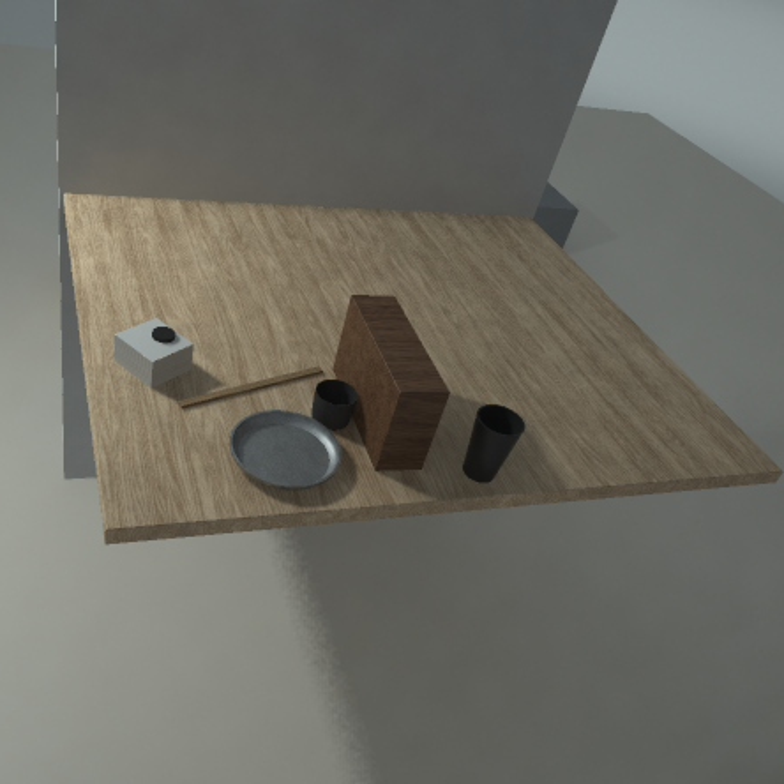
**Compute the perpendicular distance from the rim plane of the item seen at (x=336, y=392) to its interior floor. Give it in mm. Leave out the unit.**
48

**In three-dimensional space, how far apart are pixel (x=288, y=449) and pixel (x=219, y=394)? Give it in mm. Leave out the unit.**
157

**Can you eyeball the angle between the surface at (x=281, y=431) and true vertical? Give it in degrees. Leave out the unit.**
88

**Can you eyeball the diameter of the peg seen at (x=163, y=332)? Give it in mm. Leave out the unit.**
37

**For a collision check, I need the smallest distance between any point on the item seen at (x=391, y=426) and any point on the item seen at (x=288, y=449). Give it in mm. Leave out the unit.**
50

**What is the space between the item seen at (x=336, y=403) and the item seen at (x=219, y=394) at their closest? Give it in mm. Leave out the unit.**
74

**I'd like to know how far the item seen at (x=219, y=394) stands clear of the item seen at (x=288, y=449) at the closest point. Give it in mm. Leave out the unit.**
71

